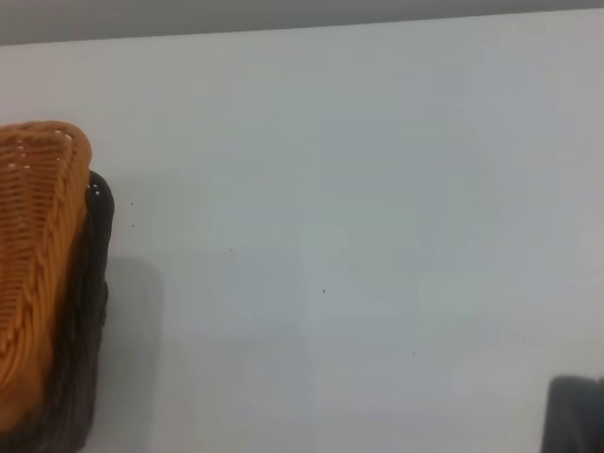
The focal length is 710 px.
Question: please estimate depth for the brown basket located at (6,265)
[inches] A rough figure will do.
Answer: 16 in

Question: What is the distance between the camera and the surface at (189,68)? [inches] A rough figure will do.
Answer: 22 in

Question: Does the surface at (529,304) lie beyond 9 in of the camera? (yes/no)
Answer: yes

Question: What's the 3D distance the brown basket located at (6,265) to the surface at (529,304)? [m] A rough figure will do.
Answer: 0.30 m

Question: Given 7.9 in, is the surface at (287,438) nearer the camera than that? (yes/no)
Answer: no

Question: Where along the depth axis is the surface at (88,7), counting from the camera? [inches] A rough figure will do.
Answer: 26 in

